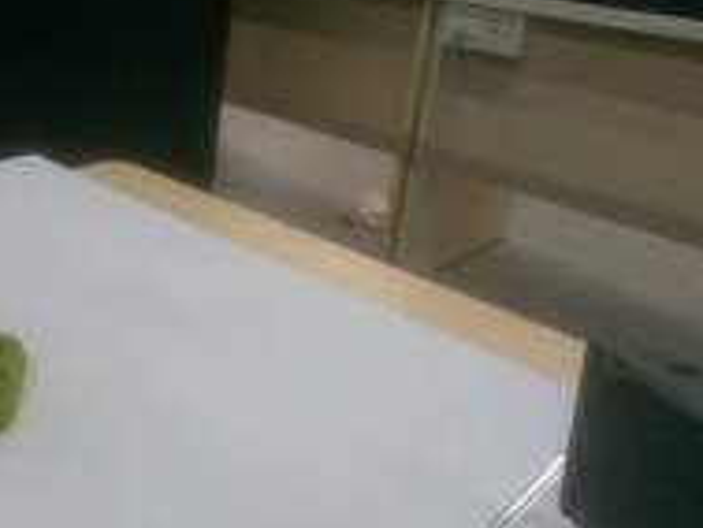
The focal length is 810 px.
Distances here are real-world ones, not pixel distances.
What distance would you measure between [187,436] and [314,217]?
2.077m

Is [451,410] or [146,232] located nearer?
[451,410]

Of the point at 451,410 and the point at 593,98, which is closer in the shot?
the point at 451,410

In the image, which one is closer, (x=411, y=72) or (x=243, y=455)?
(x=243, y=455)

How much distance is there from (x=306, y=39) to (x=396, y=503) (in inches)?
69.28

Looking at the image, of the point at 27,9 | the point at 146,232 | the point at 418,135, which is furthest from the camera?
the point at 418,135

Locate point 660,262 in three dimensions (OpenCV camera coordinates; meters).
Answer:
(0.832, 0.003, 2.461)

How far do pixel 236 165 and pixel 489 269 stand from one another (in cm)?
99.4

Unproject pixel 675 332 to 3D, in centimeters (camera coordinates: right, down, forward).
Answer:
(73.8, 16.8, 207.0)

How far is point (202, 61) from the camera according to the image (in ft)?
5.057

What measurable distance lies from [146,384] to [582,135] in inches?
57.17

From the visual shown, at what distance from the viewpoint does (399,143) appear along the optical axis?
1.933 m

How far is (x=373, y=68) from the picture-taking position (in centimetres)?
191.3

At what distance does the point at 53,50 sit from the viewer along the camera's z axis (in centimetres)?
146.7

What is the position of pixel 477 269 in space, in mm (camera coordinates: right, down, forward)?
(317, 19, 2240)

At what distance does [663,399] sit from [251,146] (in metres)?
2.976

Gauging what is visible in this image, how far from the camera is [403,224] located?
2.002m

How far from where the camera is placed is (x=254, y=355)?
45.1 cm

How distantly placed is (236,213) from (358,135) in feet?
4.366

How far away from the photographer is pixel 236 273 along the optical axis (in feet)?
1.777

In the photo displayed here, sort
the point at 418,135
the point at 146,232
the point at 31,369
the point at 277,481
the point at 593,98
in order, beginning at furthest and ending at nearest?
the point at 418,135
the point at 593,98
the point at 146,232
the point at 31,369
the point at 277,481

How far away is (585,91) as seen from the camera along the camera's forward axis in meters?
1.688

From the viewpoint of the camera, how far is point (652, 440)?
0.092m
